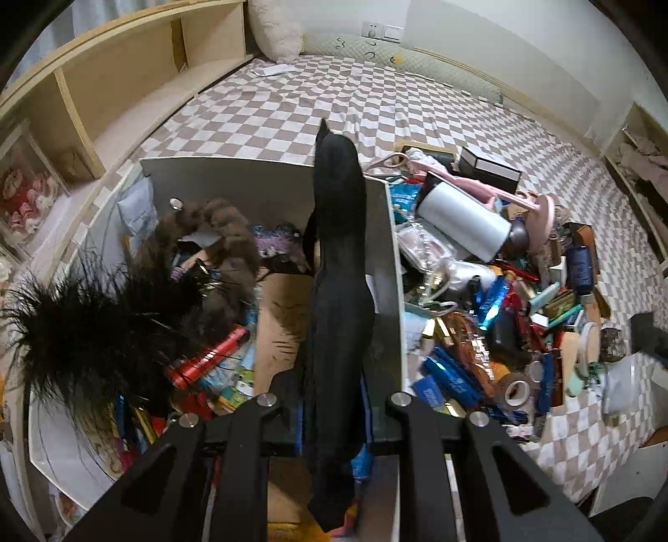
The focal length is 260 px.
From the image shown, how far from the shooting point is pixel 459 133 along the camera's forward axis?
0.51m

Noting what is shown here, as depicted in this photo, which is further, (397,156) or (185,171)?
(397,156)

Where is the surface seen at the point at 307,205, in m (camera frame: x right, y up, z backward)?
(-0.024, 0.079, -0.241)

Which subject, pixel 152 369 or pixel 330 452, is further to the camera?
pixel 152 369

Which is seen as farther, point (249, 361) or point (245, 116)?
point (245, 116)

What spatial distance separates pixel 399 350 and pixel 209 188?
226 millimetres

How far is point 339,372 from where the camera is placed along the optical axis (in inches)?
3.53

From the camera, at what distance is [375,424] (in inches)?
2.75

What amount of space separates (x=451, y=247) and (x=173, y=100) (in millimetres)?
692

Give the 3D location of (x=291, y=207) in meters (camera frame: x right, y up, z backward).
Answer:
(-0.040, 0.078, -0.243)

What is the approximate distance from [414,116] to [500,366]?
1.930ft

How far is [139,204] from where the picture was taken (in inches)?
7.42

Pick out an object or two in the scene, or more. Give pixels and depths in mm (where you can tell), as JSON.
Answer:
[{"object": "fluffy pillow", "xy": [277, 29]}, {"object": "brown plush toy", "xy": [225, 233], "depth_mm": 193}, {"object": "bed", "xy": [292, 104], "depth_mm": 467}, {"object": "white wall", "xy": [479, 37]}, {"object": "white container", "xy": [267, 175], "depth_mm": 216}, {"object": "white cylinder", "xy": [464, 220], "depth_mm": 277}]

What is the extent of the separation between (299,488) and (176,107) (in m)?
0.70

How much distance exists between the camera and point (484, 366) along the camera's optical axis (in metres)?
0.23

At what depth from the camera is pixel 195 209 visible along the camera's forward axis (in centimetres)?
22.0

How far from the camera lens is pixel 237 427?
0.06 meters

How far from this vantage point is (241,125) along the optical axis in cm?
41.0
